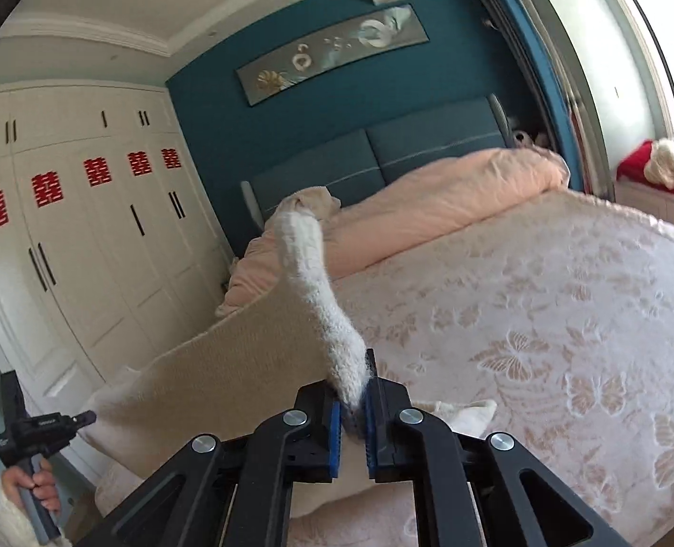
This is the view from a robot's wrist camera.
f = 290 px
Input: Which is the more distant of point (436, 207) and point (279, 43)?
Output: Point (279, 43).
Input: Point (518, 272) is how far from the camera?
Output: 0.67 m.
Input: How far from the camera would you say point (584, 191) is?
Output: 1.40 m.
